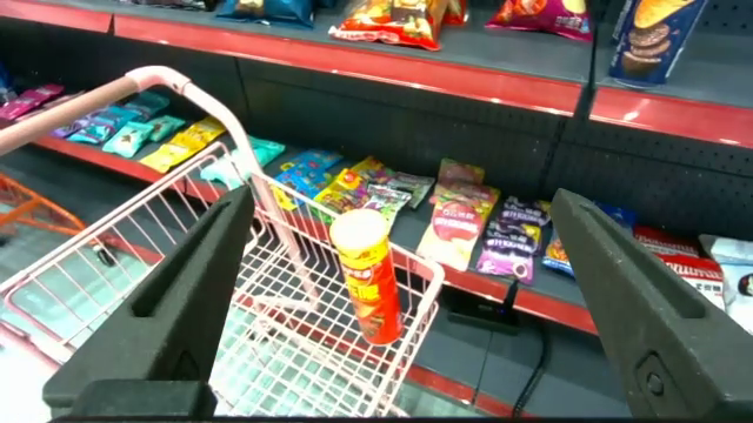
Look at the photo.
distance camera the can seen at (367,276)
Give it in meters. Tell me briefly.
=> Looking through the camera, the can seen at (367,276) is about 0.46 m away.
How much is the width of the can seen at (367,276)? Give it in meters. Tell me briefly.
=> For the can seen at (367,276), the width is 0.06 m.
